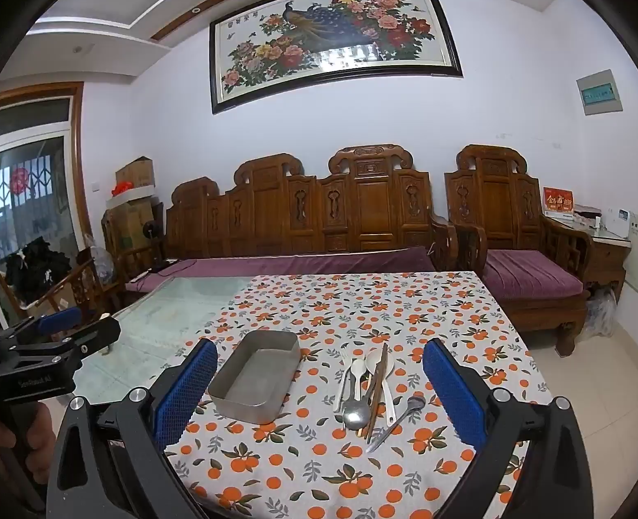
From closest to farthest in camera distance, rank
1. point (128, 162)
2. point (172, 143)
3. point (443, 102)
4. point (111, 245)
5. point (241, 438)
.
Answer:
1. point (241, 438)
2. point (443, 102)
3. point (111, 245)
4. point (172, 143)
5. point (128, 162)

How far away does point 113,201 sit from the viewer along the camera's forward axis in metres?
1.640

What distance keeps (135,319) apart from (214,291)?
13.62 inches

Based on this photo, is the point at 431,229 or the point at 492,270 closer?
the point at 492,270

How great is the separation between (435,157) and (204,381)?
1633 mm

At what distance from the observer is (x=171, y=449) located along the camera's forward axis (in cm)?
28.0

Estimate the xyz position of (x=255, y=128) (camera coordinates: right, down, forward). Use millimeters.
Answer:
(-450, -942, 1597)

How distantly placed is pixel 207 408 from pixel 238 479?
173 mm

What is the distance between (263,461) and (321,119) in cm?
170.7

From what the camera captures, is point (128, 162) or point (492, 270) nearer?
point (492, 270)

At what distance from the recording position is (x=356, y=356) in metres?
0.497

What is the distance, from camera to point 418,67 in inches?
46.25

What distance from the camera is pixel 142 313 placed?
0.787 metres

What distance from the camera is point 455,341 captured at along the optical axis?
480mm

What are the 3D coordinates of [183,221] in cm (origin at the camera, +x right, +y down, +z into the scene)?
(-114.6, -33.3, 190.4)

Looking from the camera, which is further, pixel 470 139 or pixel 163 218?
pixel 163 218

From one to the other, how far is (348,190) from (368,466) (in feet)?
4.777

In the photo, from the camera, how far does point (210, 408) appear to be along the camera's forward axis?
38.3cm

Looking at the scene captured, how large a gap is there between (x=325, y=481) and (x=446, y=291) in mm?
627

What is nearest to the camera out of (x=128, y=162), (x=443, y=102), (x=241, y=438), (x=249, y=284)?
(x=241, y=438)

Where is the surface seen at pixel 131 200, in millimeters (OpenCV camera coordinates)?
(-1583, -517, 1662)

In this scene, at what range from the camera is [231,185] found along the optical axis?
1.776 meters

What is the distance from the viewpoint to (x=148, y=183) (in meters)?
1.911
